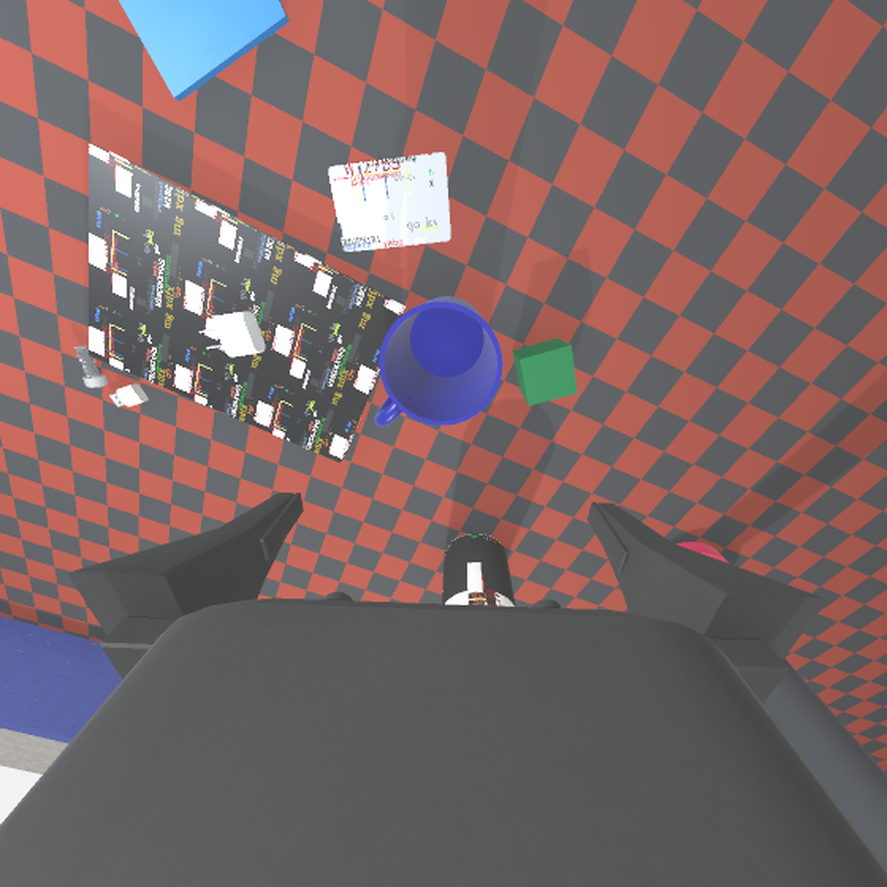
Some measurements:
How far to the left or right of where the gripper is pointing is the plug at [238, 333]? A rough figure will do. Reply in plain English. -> 0.17 metres left, more or less.
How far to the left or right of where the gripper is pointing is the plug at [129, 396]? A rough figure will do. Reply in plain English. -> 0.31 metres left, more or less.
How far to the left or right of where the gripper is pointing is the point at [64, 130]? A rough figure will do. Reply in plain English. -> 0.28 metres left, more or less.
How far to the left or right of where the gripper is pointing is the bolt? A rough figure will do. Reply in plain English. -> 0.33 metres left, more or less.
